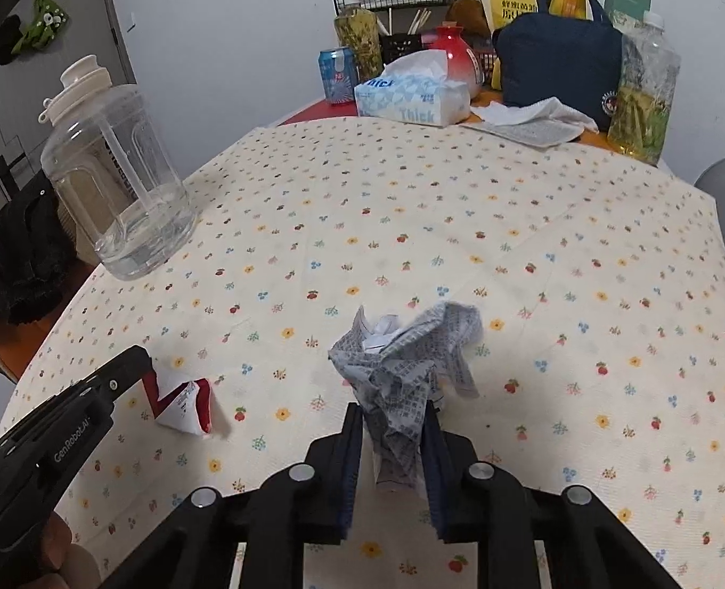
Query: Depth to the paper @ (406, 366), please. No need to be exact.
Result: Roughly 12 centimeters from the viewpoint.
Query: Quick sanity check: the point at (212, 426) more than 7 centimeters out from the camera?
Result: Yes.
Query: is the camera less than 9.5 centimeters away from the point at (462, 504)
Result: Yes.
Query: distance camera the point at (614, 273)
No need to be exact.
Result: 18 centimeters or so.
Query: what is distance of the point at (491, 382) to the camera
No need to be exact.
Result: It's 15 centimeters away.
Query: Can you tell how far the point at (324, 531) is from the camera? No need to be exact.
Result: Roughly 6 centimeters from the viewpoint.
